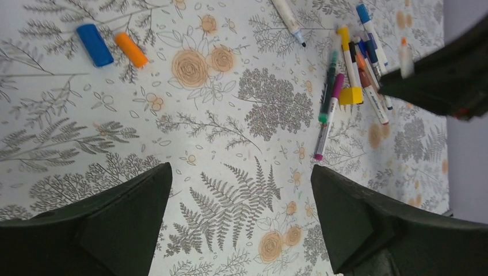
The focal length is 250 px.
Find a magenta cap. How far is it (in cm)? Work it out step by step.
Location: (339, 77)
Opposite edges: (334, 97), (341, 73)
Apparent span = √((341 - 334)² + (97 - 73)²) = 25 px
Real span ≈ 4.0 cm
Distance = focal length × real span / apparent span = 250 × 4.0 / 25 = 40.0 cm
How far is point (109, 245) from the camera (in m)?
0.08
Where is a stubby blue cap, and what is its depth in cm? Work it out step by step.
Location: (92, 40)
Opposite edges: (86, 49), (103, 40)
Apparent span = √((103 - 86)² + (49 - 40)²) = 19 px
Real span ≈ 1.5 cm
Distance = focal length × real span / apparent span = 250 × 1.5 / 19 = 19.7 cm
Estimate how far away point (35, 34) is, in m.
0.19
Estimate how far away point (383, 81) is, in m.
0.30
